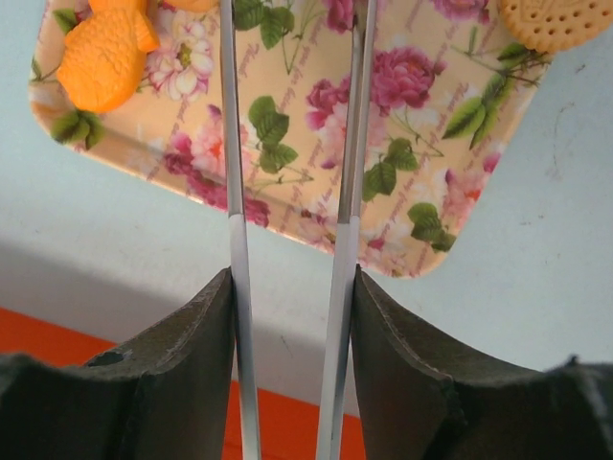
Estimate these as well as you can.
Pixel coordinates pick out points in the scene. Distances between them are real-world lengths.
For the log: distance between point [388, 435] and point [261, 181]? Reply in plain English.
~6.0 inches
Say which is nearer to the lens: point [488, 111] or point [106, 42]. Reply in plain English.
point [106, 42]
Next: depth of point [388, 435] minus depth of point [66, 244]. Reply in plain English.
Roughly -5.4 inches.
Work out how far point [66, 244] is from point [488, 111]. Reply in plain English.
Roughly 9.0 inches in a straight line.
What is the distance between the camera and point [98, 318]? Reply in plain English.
Close to 9.0 inches.
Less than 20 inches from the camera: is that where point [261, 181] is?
yes
